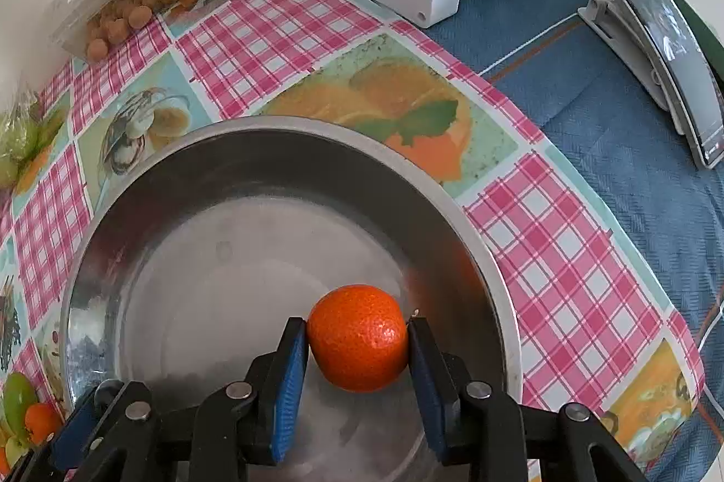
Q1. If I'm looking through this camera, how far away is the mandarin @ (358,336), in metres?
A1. 0.107

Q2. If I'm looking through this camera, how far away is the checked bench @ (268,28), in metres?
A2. 0.204

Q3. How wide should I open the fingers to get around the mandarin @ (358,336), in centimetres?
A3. 3.4

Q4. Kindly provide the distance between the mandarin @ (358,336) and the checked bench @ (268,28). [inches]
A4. 8.6

